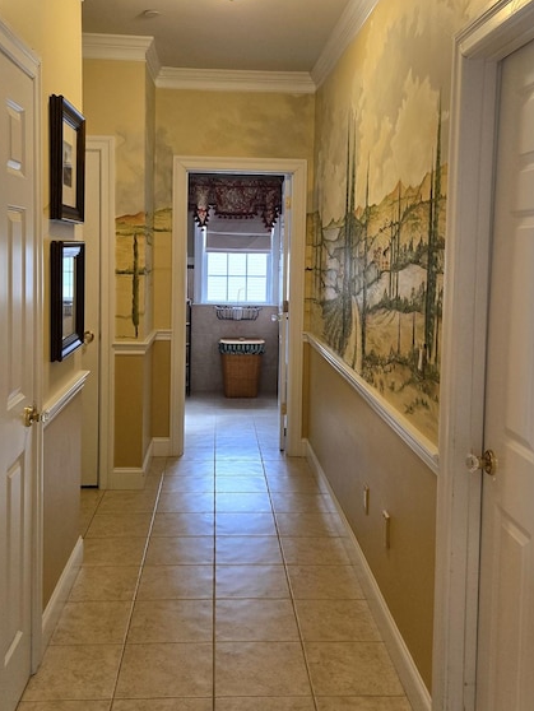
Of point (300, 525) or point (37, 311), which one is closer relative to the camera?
point (37, 311)

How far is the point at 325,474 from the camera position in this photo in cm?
440

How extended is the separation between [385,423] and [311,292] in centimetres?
231

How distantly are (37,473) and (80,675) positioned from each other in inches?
28.4

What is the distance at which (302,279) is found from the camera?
16.4ft

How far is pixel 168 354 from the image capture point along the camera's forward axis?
16.3 feet

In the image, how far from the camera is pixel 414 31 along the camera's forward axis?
2348 millimetres

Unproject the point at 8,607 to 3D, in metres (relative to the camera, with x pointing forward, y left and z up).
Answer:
(2.18, 0.77, -0.75)

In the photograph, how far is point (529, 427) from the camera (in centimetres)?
170

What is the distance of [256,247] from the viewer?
745cm

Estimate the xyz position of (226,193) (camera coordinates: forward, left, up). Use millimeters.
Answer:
(6988, 408, 1629)

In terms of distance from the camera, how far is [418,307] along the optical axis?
2342mm

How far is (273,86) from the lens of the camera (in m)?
4.74

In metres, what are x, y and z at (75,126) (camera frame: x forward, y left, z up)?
(2.91, 0.80, 0.96)

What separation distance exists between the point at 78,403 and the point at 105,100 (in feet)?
6.49

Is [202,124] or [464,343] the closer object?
[464,343]

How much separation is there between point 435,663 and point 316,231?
10.2ft

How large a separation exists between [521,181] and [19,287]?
1.47 m

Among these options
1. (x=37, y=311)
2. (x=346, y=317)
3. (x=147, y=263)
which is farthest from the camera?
(x=147, y=263)

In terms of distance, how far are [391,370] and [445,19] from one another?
123 cm

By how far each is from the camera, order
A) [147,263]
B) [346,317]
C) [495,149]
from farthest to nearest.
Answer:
[147,263], [346,317], [495,149]

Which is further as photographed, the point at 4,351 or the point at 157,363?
the point at 157,363

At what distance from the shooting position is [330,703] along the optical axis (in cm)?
244
